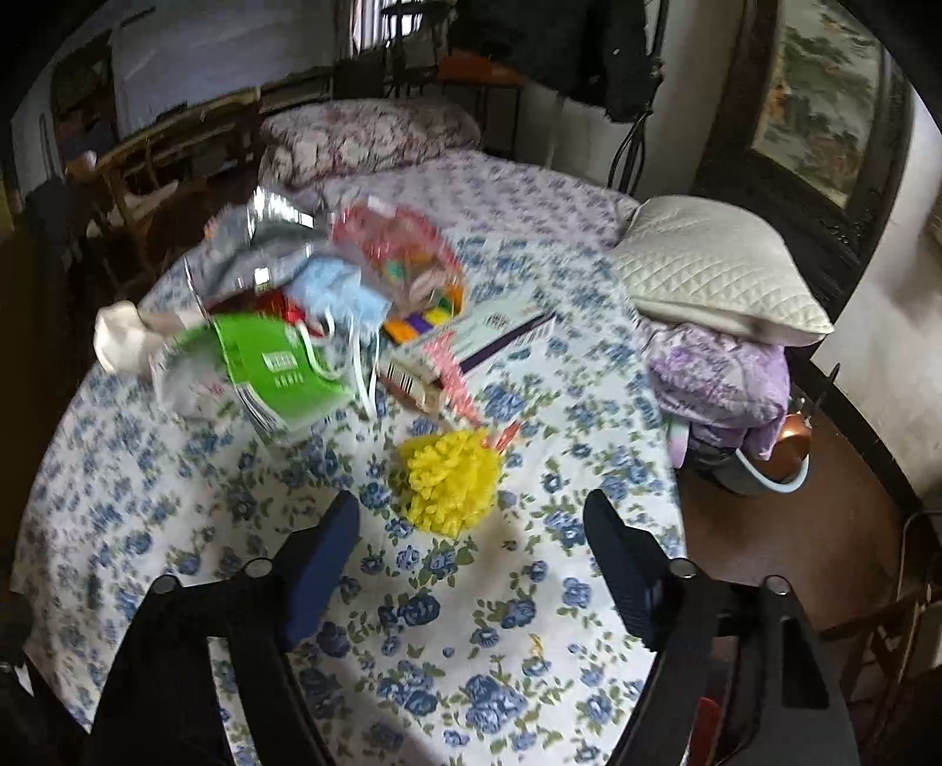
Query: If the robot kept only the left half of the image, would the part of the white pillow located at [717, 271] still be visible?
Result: no
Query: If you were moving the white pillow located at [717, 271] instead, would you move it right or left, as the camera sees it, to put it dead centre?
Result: left
